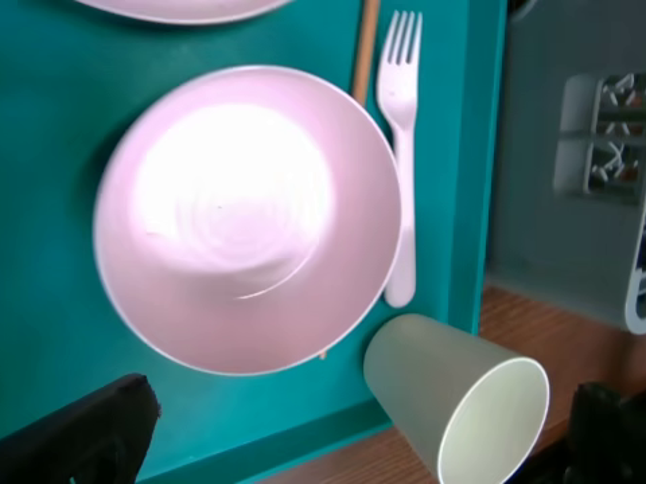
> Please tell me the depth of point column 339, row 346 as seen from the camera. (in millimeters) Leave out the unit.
255
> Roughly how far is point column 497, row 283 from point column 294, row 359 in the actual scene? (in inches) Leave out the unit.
6.5
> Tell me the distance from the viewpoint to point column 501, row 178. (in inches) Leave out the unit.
10.2
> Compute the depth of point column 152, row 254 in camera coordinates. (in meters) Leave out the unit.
0.192
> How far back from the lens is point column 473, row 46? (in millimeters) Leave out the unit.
241
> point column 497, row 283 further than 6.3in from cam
Yes.
